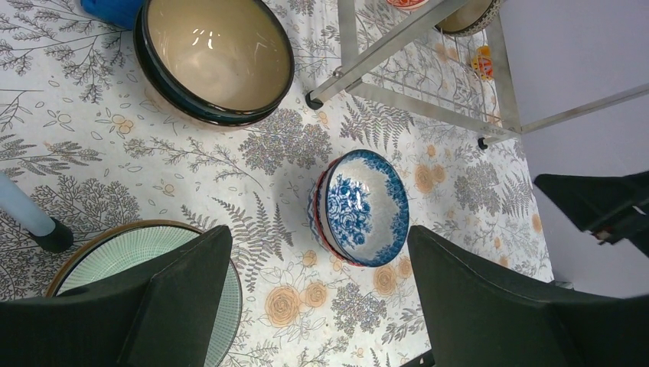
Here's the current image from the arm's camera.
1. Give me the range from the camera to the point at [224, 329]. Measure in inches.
The z-distance from the camera to the point at [224, 329] is 9.1 inches.
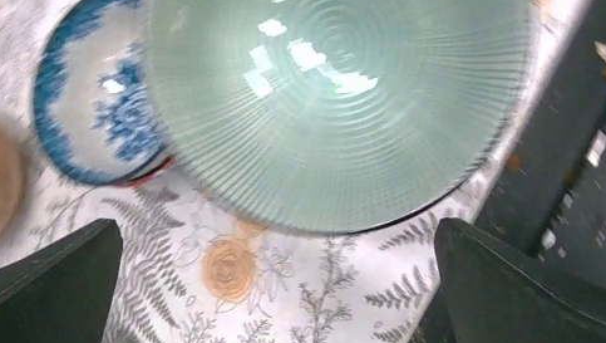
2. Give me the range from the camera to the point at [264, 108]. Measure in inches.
The z-distance from the camera to the point at [264, 108] is 7.3 inches.
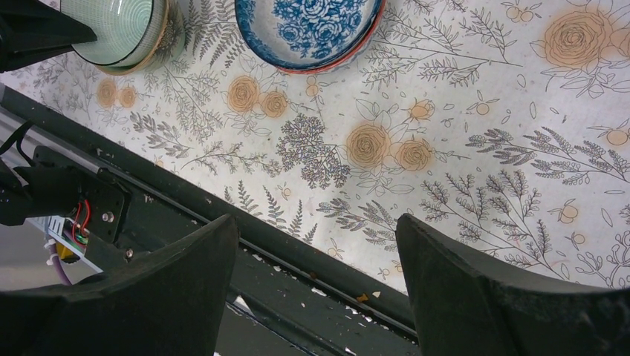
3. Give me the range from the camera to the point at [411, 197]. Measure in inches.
The z-distance from the camera to the point at [411, 197] is 10.9 inches.
